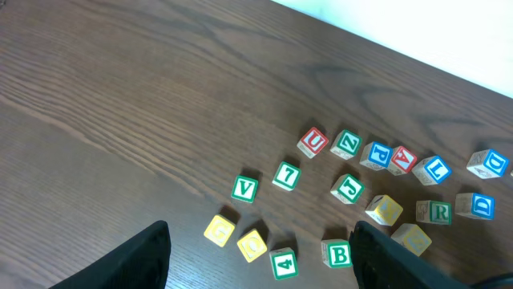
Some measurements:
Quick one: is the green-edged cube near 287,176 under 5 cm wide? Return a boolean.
True
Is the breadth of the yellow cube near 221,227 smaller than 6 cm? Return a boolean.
True
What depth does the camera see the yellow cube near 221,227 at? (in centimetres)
34 cm
